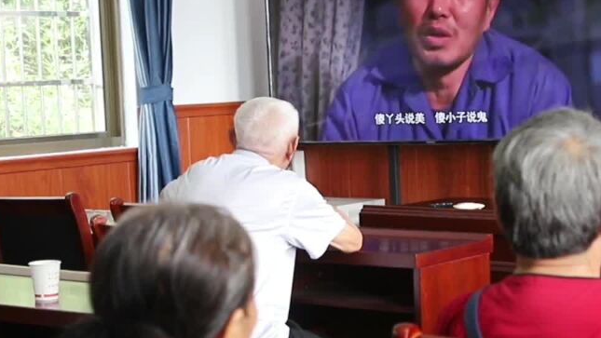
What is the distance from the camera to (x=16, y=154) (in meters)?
6.18

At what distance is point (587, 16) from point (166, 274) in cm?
514

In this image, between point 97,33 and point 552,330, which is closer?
point 552,330

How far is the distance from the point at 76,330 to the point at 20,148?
527 centimetres

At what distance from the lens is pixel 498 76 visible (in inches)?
246

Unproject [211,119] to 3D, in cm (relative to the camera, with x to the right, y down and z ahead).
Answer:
(-51, -28, 711)

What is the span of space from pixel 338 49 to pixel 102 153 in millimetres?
1386

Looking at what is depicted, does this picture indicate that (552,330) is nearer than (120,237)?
No

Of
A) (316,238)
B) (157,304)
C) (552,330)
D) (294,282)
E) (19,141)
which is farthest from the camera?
(19,141)

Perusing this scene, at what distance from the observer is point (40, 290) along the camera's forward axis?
276 centimetres

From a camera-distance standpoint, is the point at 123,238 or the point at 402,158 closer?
the point at 123,238

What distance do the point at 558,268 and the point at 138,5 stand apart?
5.07m

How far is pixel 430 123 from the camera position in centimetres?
648

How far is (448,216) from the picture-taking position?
13.8ft

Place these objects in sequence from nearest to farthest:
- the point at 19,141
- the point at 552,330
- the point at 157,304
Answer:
1. the point at 157,304
2. the point at 552,330
3. the point at 19,141

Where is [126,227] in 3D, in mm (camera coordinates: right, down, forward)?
(-155, 52, 1100)

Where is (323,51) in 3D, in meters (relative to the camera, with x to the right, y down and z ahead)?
(0.13, -0.64, 6.79)

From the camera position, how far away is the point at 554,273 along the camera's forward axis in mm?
1670

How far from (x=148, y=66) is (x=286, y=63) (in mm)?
803

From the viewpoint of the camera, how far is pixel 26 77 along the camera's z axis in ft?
20.8

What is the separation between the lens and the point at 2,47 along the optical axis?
244 inches

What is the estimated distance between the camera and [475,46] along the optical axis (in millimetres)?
6282

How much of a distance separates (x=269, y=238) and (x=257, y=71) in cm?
442
